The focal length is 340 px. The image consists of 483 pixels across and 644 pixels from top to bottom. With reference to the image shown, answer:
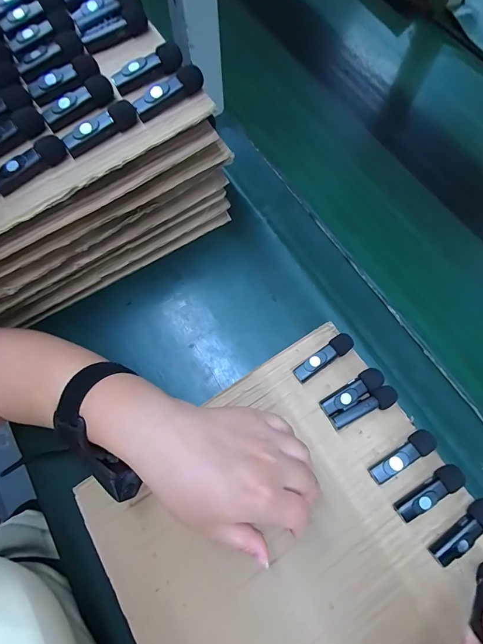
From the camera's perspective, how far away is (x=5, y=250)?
0.969ft

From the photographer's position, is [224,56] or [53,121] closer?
[53,121]

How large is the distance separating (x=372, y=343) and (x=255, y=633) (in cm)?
27.7

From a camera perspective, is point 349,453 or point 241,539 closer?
point 241,539

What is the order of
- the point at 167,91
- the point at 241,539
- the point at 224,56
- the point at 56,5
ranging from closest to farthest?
the point at 241,539, the point at 167,91, the point at 56,5, the point at 224,56

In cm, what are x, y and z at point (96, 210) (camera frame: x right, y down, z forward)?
(-13.0, -10.1, 30.8)

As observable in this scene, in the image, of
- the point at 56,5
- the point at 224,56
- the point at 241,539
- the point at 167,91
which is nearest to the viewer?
the point at 241,539

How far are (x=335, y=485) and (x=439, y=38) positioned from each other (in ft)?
2.418

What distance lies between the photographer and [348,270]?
0.402m

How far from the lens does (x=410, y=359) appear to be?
1.210 ft

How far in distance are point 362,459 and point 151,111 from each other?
35.7 cm

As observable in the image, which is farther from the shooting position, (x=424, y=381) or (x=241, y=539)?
(x=424, y=381)

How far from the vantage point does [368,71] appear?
1.699 feet

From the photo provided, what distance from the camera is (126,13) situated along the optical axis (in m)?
0.313

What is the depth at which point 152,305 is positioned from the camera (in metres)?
0.395

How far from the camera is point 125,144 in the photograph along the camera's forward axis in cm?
29.3

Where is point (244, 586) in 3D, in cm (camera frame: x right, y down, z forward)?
(0.2, 21.7, 28.2)

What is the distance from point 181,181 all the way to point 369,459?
1.024ft

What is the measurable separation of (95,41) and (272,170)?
0.750 feet

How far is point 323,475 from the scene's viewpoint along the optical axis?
0.306 metres

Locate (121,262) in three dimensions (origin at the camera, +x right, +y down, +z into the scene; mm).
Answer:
(-135, -68, 386)

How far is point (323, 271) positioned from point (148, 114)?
23.6 centimetres

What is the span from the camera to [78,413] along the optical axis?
247 mm
